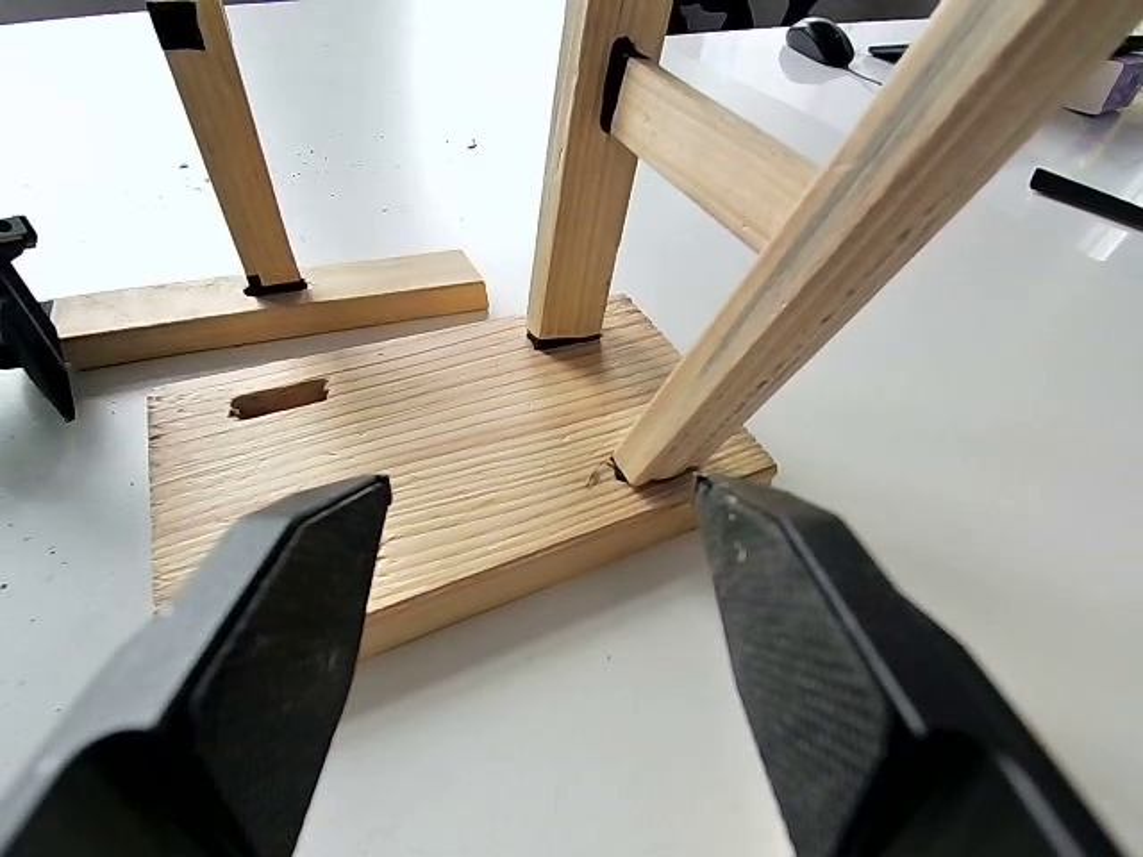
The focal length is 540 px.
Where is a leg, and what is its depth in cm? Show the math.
Location: (590, 174)
Edges: (547, 162), (633, 179)
Size in pixels = sqrt((633 - 547)^2 + (179 - 162)^2) = 88 px
Actual size ≈ 3.5 cm
Distance from the camera = focal length * actual size / size in pixels = 540 * 3.5 / 88 = 21.5 cm
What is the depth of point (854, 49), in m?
0.720
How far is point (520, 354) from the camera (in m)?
0.258
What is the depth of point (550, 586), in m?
0.210
